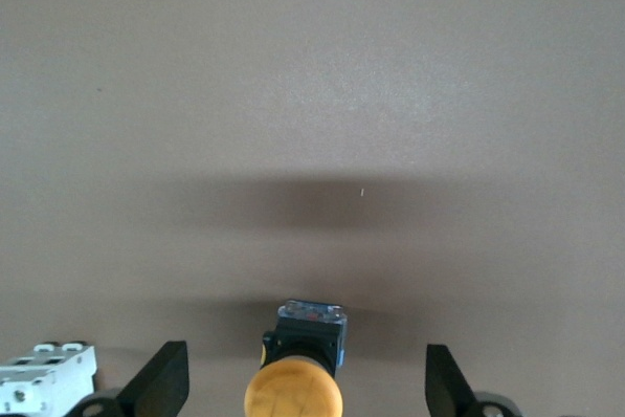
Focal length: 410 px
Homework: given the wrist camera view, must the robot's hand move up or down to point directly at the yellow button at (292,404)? Down from the camera's view.
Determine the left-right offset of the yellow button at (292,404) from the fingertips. Best guess: 7mm to the left.
